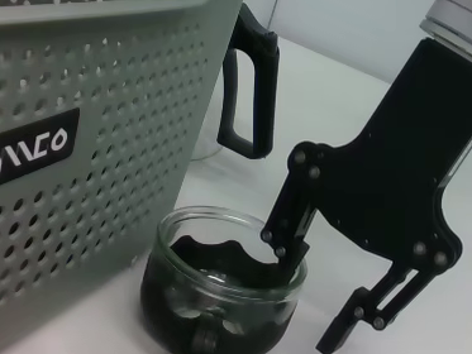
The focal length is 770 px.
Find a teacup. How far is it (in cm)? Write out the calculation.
Position in the image: (222, 290)
Endpoints: (144, 276), (288, 320)
Span in the image = sqrt((288 - 144)**2 + (320 - 276)**2) = 151 px
Real span ~ 7.2 cm
Distance = focal length * real span / span in the image = 770 * 7.2 / 151 = 36.7 cm
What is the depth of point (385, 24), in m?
0.960
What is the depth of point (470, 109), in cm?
31.6
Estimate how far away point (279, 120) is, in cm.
70.6
